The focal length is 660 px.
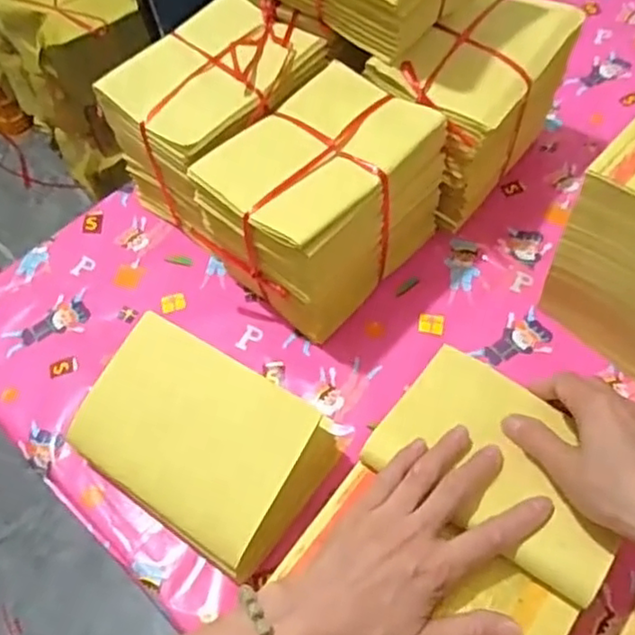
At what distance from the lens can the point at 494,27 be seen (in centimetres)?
55.5

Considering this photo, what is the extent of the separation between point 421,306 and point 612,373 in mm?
163

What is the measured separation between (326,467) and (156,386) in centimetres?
13.7

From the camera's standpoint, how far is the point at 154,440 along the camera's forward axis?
1.527 ft

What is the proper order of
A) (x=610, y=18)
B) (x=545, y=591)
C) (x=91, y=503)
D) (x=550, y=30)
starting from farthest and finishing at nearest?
1. (x=610, y=18)
2. (x=550, y=30)
3. (x=91, y=503)
4. (x=545, y=591)

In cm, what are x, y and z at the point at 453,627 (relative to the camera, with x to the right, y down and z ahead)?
(7.7, 17.4, 37.2)

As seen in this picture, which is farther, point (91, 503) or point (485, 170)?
point (485, 170)

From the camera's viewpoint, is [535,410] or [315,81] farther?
[315,81]

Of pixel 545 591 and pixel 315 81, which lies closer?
pixel 545 591

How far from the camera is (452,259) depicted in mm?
598

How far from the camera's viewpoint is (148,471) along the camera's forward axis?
1.513ft

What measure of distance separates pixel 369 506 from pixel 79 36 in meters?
1.183

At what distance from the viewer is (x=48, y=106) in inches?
57.50

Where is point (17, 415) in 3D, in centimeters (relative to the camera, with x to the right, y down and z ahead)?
(-24.1, 7.9, 53.2)

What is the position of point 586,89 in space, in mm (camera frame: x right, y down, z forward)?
(288, -244, 708)

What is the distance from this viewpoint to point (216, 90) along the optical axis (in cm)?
54.0

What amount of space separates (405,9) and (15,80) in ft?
4.260

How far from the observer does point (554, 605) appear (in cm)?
39.8

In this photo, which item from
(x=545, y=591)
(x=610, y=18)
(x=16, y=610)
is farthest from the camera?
(x=16, y=610)

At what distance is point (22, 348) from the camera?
22.34 inches

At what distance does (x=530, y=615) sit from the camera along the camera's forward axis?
39.7 cm

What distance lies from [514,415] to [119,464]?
0.906 ft

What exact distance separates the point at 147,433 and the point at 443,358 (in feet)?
0.722
